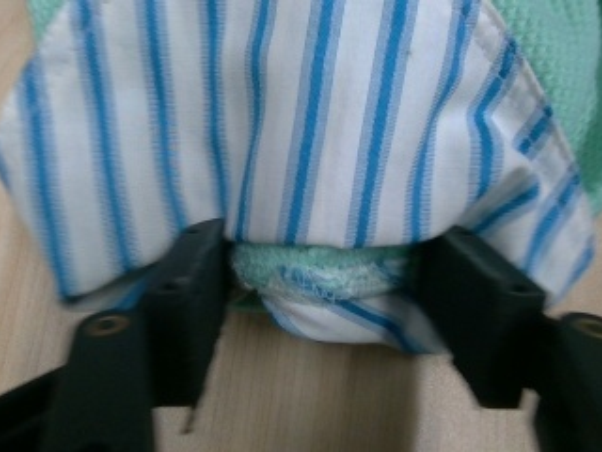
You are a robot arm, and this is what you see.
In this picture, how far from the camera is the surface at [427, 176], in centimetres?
8.1 cm
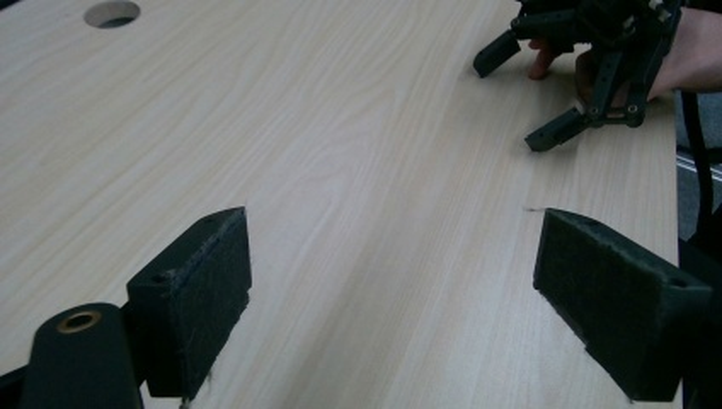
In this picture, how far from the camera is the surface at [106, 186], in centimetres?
24.8 cm
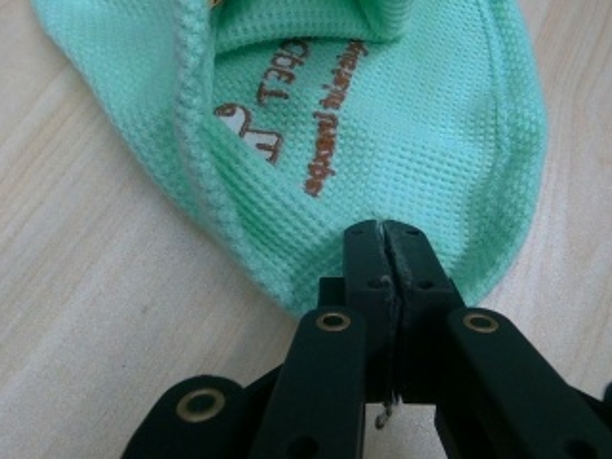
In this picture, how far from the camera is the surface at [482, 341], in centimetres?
6.3 cm
